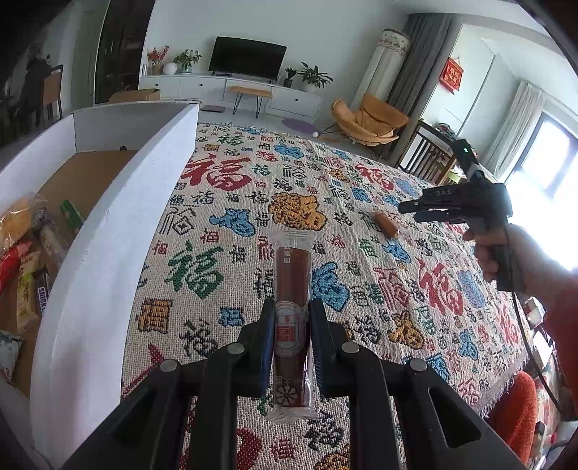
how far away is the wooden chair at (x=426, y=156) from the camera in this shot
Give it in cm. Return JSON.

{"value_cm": 189}

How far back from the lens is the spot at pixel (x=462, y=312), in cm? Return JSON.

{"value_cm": 29}

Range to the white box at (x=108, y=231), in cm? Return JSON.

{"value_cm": 12}

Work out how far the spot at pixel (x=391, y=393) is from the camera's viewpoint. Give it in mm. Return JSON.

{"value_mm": 60}

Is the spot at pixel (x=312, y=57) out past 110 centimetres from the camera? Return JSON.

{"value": true}

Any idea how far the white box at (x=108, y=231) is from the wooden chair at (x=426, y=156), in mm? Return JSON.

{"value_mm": 2535}

